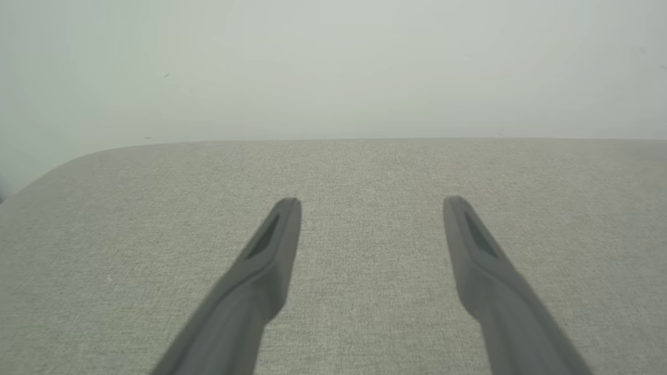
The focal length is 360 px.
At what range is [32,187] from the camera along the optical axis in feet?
1.445

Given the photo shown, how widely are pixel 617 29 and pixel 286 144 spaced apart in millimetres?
565

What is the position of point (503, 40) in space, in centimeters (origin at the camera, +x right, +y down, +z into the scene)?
(27.4, -24.0, 55.1)

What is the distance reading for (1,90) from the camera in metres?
0.669

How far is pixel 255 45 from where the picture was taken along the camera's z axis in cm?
59.1

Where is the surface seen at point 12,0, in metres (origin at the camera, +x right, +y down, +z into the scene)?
(-0.488, -0.285, 0.587)

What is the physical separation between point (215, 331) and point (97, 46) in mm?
694

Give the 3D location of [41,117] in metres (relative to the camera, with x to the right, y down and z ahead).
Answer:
(-0.511, -0.125, 0.691)

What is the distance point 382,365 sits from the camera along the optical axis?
202mm

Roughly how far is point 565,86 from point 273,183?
53.3cm

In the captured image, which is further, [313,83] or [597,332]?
[313,83]

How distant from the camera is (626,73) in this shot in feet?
1.824

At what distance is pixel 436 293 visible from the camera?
0.785 feet

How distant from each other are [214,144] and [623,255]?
1.519 feet

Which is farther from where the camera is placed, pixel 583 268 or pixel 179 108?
pixel 179 108

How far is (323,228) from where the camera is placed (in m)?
0.307

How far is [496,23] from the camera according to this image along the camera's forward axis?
53.9 cm

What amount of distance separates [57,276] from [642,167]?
0.561 meters

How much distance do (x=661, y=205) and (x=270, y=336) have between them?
1.177 ft

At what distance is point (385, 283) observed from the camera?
25.0 centimetres

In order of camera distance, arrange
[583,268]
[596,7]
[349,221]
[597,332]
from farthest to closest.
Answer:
1. [596,7]
2. [349,221]
3. [583,268]
4. [597,332]

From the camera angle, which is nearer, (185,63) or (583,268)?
(583,268)

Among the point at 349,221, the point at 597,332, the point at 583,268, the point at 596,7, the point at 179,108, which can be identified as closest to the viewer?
the point at 597,332
